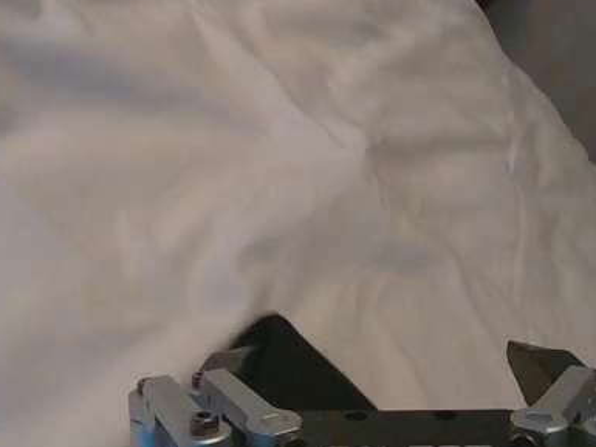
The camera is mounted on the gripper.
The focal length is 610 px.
The distance between the lens and point (294, 282) is 0.269 m.
Point (98, 87) and point (200, 71) are 0.075 m apart.
Measured from the camera, point (545, 65) is 3.191 m away.
